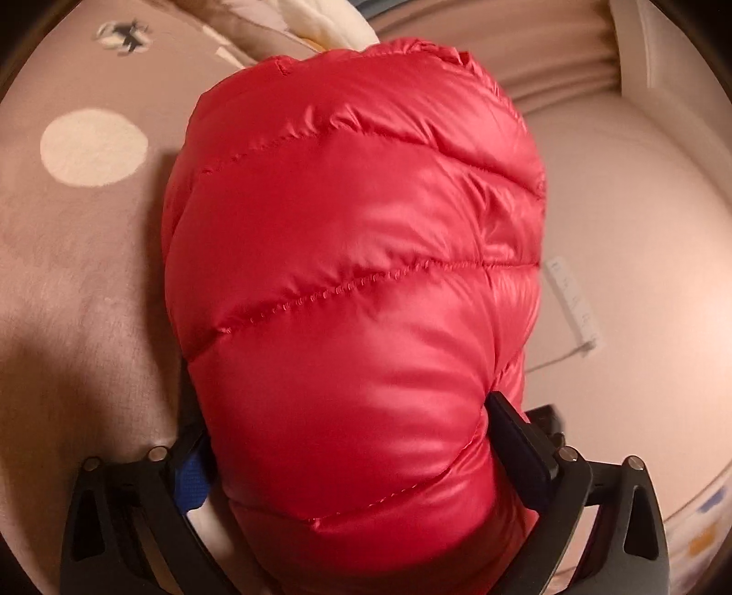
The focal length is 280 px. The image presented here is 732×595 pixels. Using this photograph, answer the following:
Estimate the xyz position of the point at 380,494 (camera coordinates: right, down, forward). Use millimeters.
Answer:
(4, 45, 60)

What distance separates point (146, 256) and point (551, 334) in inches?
37.78

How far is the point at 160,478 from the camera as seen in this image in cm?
5.4

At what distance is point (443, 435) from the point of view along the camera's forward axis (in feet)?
0.218

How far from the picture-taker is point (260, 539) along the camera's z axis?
0.069 m

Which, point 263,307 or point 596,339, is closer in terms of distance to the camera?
point 263,307

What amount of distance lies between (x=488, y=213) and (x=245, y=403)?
8.4 centimetres

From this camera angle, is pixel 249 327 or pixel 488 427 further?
pixel 488 427

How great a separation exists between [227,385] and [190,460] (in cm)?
3.6

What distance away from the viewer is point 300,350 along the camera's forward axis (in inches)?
2.30

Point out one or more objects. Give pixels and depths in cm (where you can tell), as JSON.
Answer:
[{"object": "red puffer jacket", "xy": [352, 274], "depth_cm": 5.9}, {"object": "brown dotted blanket", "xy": [82, 256]}]

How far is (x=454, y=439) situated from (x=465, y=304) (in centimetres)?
3.6

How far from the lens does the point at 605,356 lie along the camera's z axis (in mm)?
633

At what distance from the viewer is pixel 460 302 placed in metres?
0.069

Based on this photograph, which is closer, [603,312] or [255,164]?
[255,164]

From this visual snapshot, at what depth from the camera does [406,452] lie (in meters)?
0.061

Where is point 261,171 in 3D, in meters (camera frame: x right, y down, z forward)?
(-0.026, -0.035, 0.060)

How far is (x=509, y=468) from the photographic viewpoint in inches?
3.16
